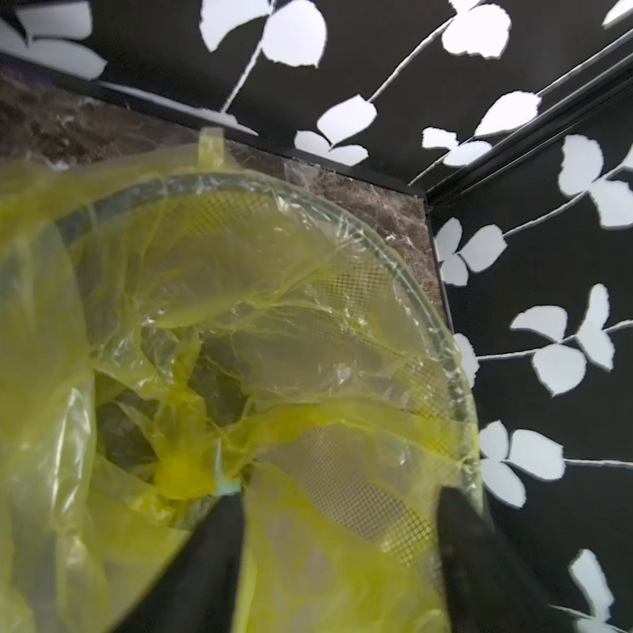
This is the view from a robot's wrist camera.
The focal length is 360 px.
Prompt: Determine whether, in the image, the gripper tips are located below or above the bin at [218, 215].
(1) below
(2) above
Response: 1

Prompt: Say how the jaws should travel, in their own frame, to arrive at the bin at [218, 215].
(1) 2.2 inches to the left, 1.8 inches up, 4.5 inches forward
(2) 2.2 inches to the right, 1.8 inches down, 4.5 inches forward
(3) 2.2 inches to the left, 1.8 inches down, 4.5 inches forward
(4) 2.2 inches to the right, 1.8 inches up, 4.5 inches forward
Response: 1

